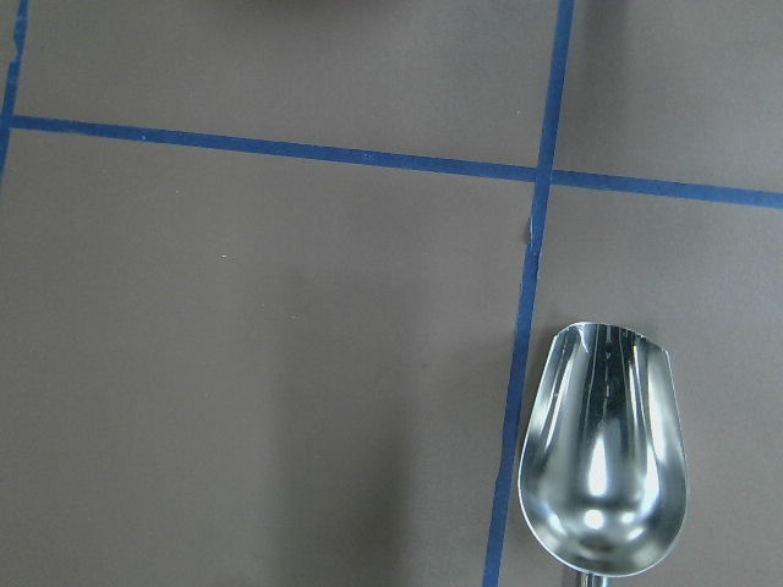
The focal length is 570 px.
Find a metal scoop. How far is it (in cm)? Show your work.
Location: (602, 466)
Opposite edges: (520, 454), (685, 454)
Span in pixels = 685 − 520 = 165 px
Actual span ≈ 10.0 cm
Depth = focal length × actual span ÷ span in pixels = 570 × 10.0 ÷ 165 = 34.5 cm
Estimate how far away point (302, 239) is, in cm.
39.7
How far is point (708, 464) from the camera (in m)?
0.364
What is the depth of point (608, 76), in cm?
37.9
